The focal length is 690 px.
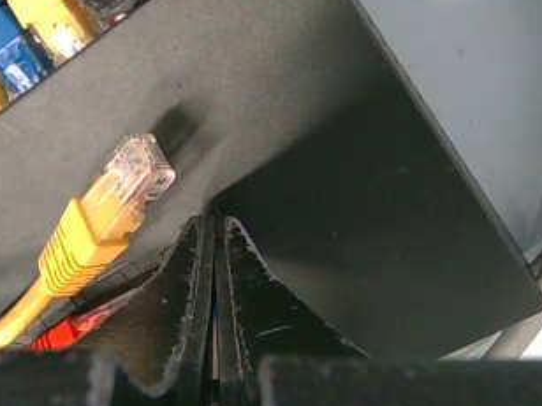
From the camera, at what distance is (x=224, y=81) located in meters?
0.14

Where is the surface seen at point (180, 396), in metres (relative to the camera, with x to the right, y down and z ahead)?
(-0.008, 0.017, 0.057)

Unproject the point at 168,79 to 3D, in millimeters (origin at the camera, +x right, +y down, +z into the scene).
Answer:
(-24, -29, 146)

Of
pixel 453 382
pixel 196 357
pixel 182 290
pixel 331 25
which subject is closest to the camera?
pixel 453 382

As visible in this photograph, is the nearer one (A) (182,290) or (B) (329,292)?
(A) (182,290)

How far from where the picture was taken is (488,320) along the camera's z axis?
0.16 meters

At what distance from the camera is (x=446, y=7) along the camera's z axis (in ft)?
0.52

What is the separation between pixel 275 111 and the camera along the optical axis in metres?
0.15

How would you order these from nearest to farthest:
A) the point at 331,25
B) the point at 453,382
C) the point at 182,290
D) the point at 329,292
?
the point at 453,382, the point at 182,290, the point at 331,25, the point at 329,292

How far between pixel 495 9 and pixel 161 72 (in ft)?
0.27

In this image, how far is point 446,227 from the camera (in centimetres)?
15.5

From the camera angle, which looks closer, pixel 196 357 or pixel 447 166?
pixel 196 357

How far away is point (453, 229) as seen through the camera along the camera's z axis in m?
0.15

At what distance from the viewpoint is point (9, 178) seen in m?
0.16

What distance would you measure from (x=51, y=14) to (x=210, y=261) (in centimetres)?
8.0

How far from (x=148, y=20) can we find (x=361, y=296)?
0.08m

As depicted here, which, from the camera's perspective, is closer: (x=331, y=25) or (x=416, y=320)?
(x=331, y=25)

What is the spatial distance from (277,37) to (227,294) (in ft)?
0.22

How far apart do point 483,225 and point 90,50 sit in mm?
100

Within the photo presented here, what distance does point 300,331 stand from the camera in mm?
82

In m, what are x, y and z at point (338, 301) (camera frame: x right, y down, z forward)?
(0.017, 0.023, 0.164)

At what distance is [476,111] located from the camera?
0.17 metres

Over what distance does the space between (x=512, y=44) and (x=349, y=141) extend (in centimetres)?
5.0
